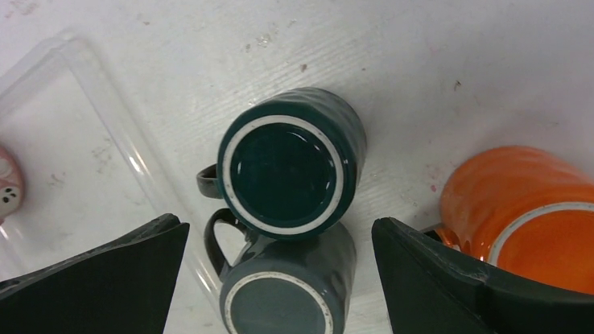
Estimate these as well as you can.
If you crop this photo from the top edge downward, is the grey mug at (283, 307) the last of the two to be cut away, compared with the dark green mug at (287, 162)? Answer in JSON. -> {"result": "yes"}
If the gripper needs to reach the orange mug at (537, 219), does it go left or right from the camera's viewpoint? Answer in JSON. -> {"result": "right"}
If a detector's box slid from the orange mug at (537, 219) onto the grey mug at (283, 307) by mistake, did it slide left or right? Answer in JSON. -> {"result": "left"}
